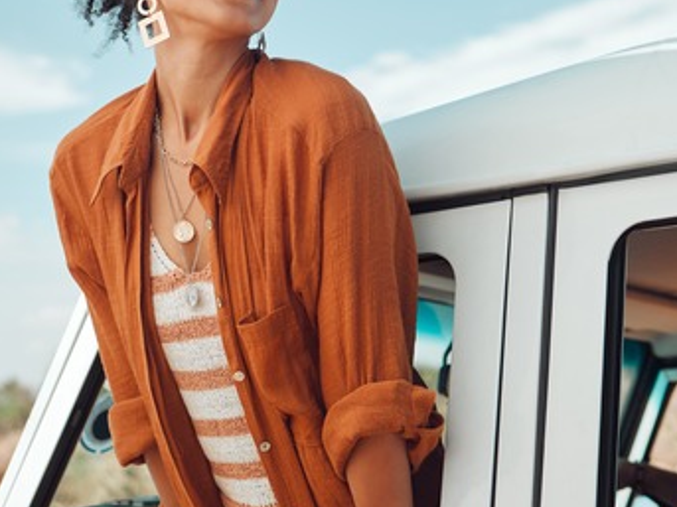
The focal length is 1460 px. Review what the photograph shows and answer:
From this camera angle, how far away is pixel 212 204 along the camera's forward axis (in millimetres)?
2177

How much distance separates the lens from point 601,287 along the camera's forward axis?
6.30ft

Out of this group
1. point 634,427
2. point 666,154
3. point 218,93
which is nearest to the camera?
point 666,154

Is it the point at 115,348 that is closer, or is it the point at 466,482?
the point at 466,482

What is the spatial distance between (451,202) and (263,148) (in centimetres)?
29

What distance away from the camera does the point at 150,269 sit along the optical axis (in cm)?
229

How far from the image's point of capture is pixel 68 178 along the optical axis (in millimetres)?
2411

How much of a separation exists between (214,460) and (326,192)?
0.49 meters

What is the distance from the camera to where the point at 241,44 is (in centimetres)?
236

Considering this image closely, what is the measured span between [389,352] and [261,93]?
462 millimetres

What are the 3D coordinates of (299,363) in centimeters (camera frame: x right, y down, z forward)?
(-6, 16, 213)

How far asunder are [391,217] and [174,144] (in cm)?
43

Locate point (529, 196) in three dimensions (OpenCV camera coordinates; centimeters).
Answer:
(27, -8, 203)

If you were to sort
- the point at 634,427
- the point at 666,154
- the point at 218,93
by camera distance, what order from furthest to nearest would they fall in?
the point at 634,427 → the point at 218,93 → the point at 666,154

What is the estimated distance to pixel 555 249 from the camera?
197 cm

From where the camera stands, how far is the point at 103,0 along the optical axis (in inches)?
107

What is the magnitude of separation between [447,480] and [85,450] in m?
0.93

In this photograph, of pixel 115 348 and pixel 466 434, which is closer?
pixel 466 434

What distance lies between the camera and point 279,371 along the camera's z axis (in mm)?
2107

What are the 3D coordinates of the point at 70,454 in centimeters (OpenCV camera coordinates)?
(-47, 35, 261)

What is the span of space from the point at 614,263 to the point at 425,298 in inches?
16.4

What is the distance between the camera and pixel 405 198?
7.23ft
